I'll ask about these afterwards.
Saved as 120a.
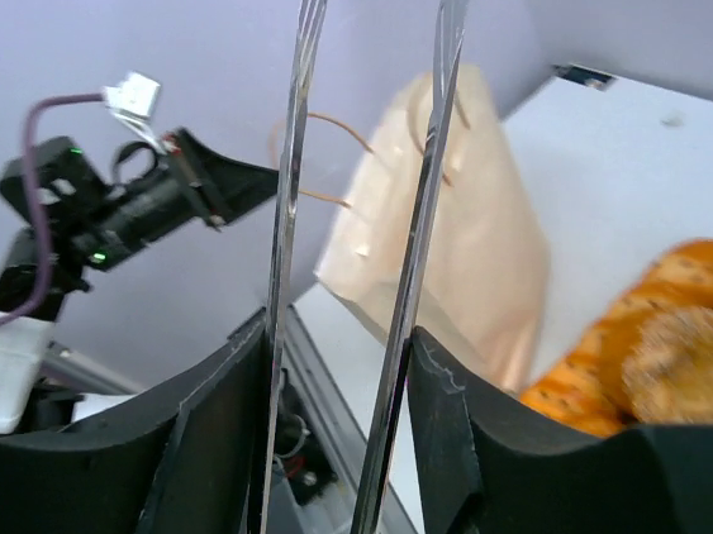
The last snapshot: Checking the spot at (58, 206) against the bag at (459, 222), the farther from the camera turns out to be the bag at (459, 222).
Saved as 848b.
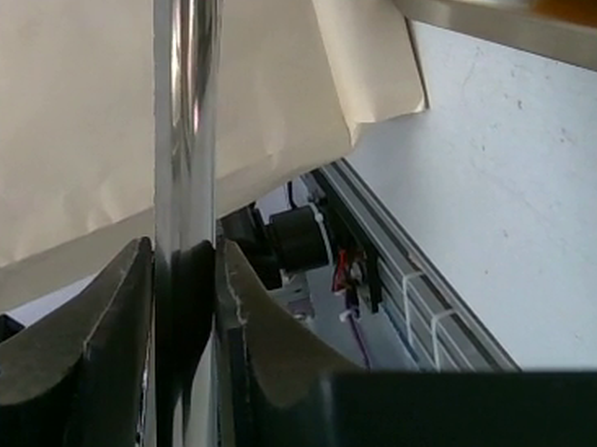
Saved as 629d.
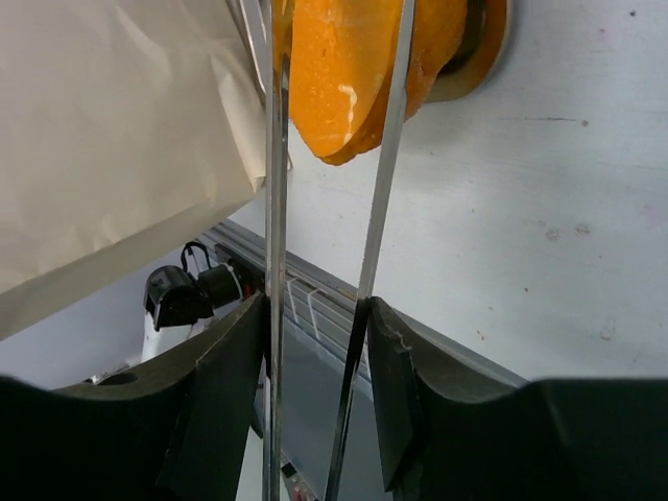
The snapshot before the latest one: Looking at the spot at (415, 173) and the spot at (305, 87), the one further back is the spot at (415, 173).
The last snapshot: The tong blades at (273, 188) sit 152 mm from the camera.
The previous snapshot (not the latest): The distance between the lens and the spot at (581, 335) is 258 mm.
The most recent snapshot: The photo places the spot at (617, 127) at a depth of 165 mm.
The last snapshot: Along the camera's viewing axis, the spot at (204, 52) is 346 mm out.
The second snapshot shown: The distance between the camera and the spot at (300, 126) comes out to 336 mm.
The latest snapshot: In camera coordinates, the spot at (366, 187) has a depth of 317 mm.
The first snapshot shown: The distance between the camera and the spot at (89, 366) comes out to 884 mm.
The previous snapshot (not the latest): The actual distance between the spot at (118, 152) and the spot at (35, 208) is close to 51 mm.
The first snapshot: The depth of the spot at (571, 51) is 902 mm.
